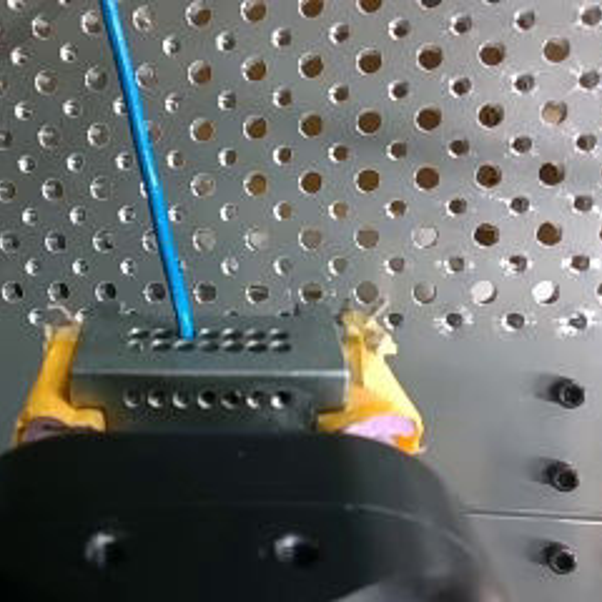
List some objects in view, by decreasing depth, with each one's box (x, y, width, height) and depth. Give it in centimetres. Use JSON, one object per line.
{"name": "black bolt", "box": [544, 542, 33, 32], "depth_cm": 26.9}
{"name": "black bolt", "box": [544, 462, 35, 30], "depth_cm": 26.6}
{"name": "black bolt", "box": [549, 379, 35, 30], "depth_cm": 26.1}

